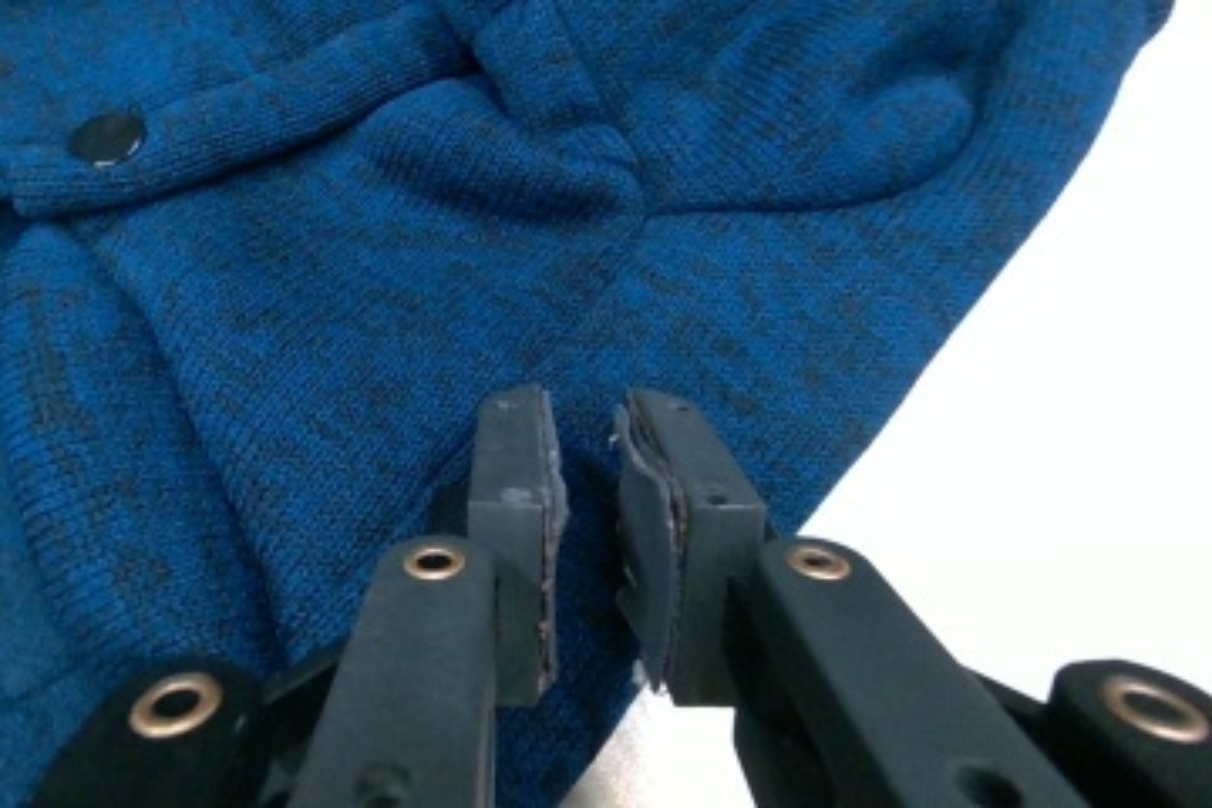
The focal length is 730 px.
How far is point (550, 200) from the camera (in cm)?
11.0
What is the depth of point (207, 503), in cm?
8.5
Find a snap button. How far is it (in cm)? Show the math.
Location: (109, 136)
Edges: (76, 156), (142, 123)
Span in pixels = √((142 - 76)² + (156 - 123)²) = 74 px
Actual span ≈ 1.2 cm
Depth = focal length × actual span / span in pixels = 730 × 1.2 / 74 = 11.8 cm
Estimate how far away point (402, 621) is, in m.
0.06
